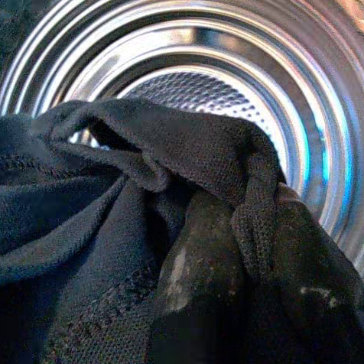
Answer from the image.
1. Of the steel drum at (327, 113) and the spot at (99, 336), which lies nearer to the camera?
The spot at (99, 336).
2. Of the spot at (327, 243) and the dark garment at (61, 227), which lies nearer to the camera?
The spot at (327, 243).
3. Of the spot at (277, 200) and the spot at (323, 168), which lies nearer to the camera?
The spot at (277, 200).
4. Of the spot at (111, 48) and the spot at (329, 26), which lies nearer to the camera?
The spot at (329, 26).
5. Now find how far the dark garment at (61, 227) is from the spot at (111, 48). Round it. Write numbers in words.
Forty-four centimetres.
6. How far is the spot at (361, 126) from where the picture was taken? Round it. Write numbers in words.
Thirty-eight centimetres.
